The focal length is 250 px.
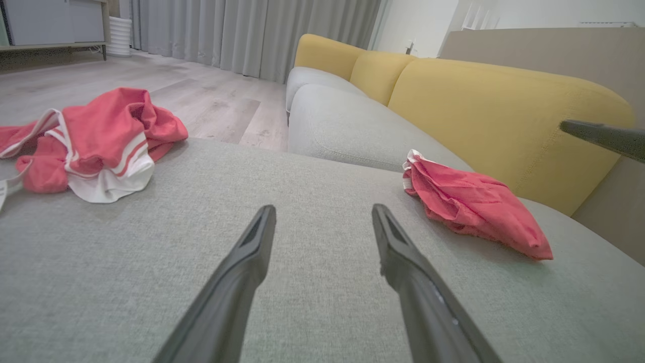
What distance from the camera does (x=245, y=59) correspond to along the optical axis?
3293 mm

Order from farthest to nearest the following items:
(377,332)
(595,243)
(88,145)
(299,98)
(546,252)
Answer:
(299,98) > (595,243) > (546,252) > (88,145) > (377,332)

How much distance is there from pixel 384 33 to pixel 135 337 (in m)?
3.441

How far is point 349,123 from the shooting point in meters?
0.783

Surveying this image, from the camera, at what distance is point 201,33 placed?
10.198 feet

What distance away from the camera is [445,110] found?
3.510ft

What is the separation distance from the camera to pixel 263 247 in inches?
3.42

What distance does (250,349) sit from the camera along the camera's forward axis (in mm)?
148

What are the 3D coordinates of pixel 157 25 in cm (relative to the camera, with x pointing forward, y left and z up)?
(298.4, 207.0, 211.5)

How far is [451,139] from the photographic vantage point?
992 mm

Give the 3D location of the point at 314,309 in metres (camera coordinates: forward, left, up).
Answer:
(0.180, 0.006, -0.085)

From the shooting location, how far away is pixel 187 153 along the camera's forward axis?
33.7 centimetres

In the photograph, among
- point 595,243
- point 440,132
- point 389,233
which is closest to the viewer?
point 389,233

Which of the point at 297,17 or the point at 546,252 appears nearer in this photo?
the point at 546,252

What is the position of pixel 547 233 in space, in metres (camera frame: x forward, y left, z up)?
(0.395, -0.372, -0.066)

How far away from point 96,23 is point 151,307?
9.909ft

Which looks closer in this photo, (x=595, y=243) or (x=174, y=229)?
(x=174, y=229)

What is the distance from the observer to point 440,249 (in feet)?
0.894

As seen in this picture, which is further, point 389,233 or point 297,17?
point 297,17

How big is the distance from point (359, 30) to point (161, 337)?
3993 millimetres

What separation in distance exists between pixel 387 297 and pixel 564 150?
77.4cm

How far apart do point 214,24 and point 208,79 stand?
3.788 feet

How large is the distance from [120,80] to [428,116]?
7.088ft
